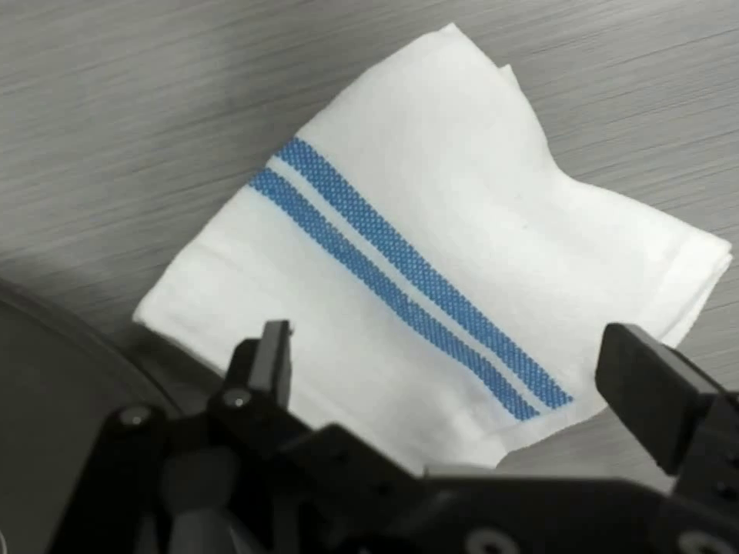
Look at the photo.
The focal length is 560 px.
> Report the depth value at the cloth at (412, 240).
Estimated at 21 centimeters.
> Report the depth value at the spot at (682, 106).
Estimated at 24 centimeters.
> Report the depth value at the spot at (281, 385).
Estimated at 13 centimeters.
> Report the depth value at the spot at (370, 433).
Estimated at 23 centimeters.
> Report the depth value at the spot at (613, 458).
Estimated at 27 centimeters.
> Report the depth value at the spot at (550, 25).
Estimated at 23 centimeters.
